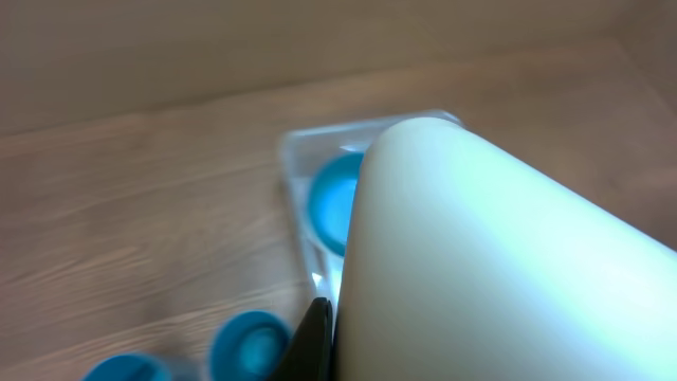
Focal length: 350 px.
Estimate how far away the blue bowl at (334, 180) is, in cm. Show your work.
Physical size ≈ 13.2 cm
Edges: (323, 242), (339, 157)
Size in the image = √((339 - 323)² + (242 - 157)²) = 86 px
Depth = focal length × physical size / size in the image = 350 × 13.2 / 86 = 53.7 cm
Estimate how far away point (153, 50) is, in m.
0.525
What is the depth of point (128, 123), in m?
0.616
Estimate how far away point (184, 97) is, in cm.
63.4
